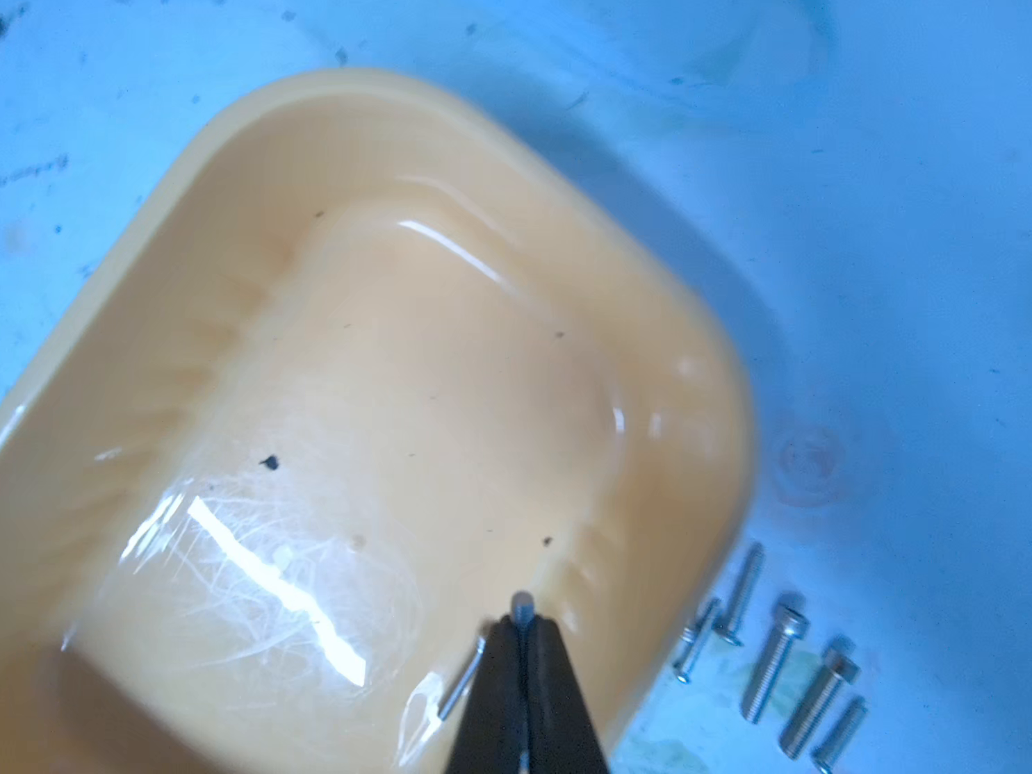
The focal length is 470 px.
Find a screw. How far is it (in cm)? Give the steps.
Location: (790, 622)
Endpoints: (752, 723), (794, 609)
Size in pixels = √((794 - 752)² + (723 - 609)²) = 121 px
Physical size ≈ 5.2 cm
Distance from the camera = focal length × physical size / size in pixels = 470 × 5.2 / 121 = 20.2 cm
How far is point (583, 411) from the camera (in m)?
0.189
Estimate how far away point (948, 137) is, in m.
0.212
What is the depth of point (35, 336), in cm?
15.9
